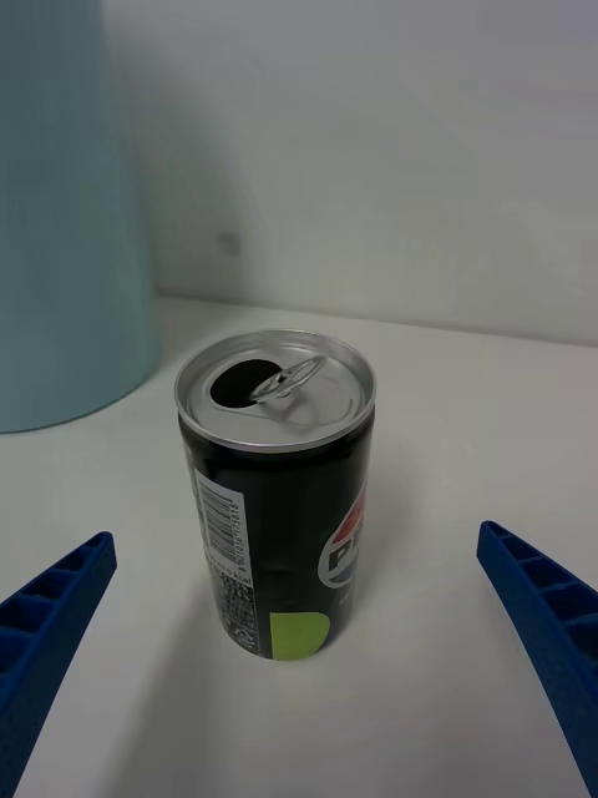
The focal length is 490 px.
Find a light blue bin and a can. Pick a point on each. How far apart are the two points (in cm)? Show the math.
Light blue bin: at (69, 212), depth ≈ 22.7 cm
Can: at (277, 491), depth ≈ 11.7 cm
Offset in the image plane ≈ 14.9 cm
Depth offset = 22.7 - 11.7 = 11.0 cm
Straight-line distance = sqrt(offset in the image plane^2 + depth offset^2) = sqrt(14.9^2 + 11.0^2) = 18.5 cm
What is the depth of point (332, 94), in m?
0.296
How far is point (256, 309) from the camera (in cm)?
39.1
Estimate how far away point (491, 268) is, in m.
0.334
